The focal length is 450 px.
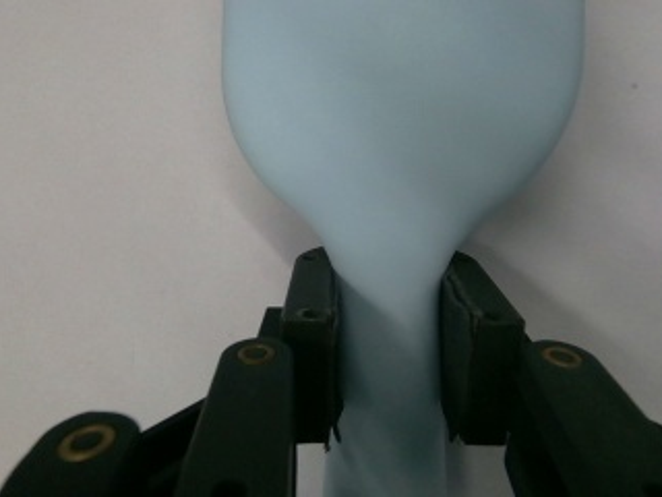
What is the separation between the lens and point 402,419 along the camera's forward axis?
0.078 meters

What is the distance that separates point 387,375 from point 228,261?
63 mm

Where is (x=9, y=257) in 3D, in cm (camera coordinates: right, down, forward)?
(-9.7, 0.3, 13.6)

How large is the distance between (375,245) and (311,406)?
0.089ft

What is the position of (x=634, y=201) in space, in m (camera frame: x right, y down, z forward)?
(0.075, -0.011, 0.109)

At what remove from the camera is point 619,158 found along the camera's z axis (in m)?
0.111

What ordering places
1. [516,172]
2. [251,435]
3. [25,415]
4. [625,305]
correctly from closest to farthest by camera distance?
[251,435]
[516,172]
[625,305]
[25,415]

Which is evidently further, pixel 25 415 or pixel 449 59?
pixel 25 415

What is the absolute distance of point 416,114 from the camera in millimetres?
70

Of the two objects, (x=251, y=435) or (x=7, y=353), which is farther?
(x=7, y=353)

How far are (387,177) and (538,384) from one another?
0.037 m

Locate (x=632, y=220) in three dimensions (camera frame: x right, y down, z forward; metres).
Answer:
(0.074, -0.007, 0.109)

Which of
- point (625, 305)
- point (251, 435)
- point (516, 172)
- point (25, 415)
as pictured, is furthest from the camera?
point (25, 415)

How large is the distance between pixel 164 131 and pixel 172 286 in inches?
1.80

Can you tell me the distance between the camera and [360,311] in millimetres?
76

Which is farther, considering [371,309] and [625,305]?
[625,305]

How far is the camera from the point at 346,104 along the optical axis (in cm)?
7.1

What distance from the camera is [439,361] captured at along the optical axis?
7.9cm

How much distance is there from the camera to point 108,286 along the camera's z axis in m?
0.129

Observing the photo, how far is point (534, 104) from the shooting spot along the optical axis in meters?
0.070

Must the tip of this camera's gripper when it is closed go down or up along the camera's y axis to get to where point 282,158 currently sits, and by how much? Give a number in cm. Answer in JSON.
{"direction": "up", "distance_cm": 2.1}

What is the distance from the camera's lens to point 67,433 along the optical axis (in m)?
0.055

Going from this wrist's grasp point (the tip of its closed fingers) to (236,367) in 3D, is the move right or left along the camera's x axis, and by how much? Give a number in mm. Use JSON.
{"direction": "left", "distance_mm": 23}

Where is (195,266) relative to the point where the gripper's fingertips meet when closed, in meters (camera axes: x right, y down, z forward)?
(-0.048, -0.002, 0.014)

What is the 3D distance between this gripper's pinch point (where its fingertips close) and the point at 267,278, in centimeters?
2.9

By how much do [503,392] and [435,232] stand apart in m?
0.026
